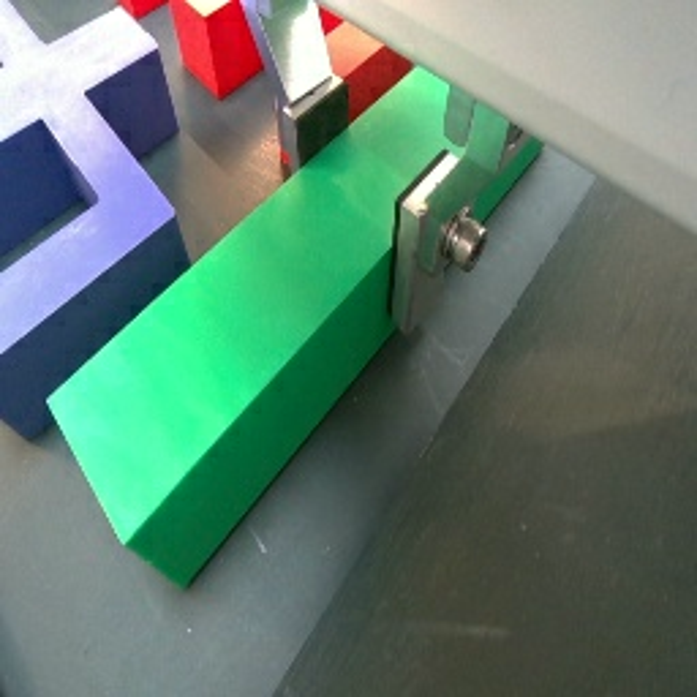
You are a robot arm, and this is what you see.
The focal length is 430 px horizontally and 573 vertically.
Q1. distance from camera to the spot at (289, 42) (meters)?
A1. 0.139 metres

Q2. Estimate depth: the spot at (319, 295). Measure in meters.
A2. 0.125 metres

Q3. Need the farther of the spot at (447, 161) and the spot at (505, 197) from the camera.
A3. The spot at (505, 197)

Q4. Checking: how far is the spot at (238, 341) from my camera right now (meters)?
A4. 0.119 metres

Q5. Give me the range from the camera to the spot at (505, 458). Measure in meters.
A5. 0.105 metres

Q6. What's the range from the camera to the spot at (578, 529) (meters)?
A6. 0.082 metres

